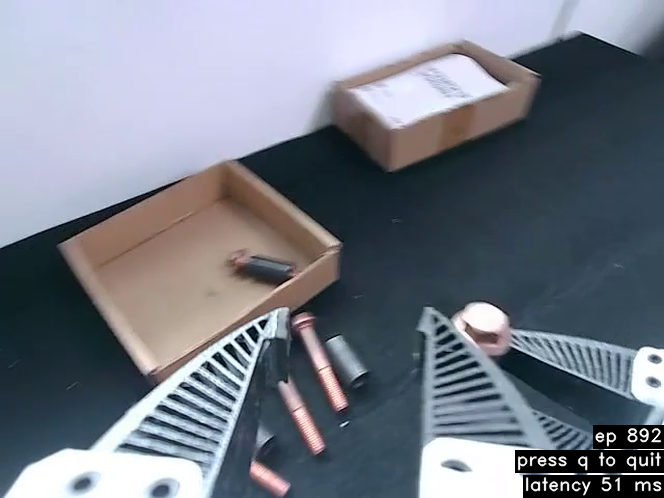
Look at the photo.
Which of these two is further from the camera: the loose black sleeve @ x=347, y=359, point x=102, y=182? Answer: point x=102, y=182
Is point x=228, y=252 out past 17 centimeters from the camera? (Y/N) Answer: Y
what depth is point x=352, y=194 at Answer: 44.5 centimeters
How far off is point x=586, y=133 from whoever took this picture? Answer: 50.6 centimeters
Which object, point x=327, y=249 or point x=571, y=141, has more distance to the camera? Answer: point x=571, y=141
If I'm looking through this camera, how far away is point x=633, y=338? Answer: 33.9 centimeters
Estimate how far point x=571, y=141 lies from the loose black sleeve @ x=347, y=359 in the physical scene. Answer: 35.4 centimeters
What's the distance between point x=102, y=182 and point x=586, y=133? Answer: 49.1 centimeters
